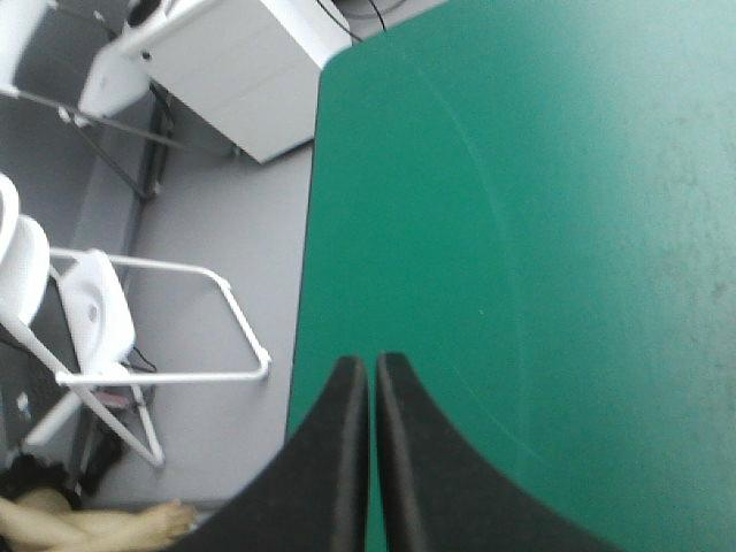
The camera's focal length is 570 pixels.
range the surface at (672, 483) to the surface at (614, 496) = 0.031 metres.
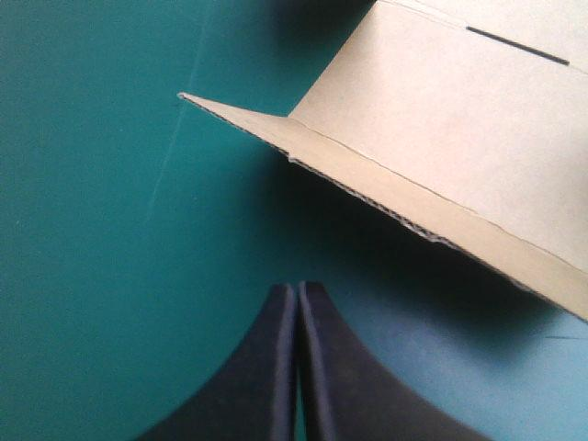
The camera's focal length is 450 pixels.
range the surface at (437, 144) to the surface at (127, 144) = 0.188 metres.
